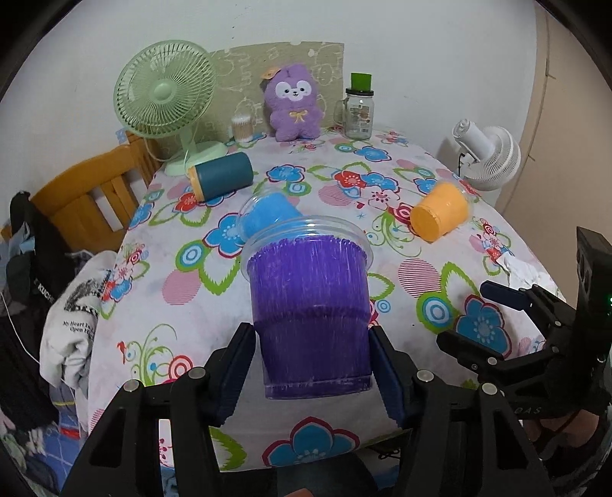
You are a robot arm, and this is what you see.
[INFO] the raised purple cup width estimate: 5.6 cm.
[INFO] the raised purple cup camera range: 9.6 cm.
